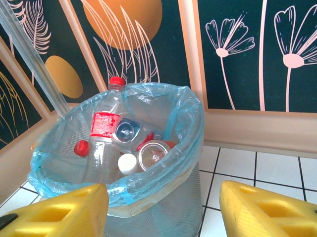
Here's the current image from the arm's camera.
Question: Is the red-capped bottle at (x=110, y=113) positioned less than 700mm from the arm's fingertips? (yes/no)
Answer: yes

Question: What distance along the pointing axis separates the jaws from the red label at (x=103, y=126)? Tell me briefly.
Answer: 241mm.

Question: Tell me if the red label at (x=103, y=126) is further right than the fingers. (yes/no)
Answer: no

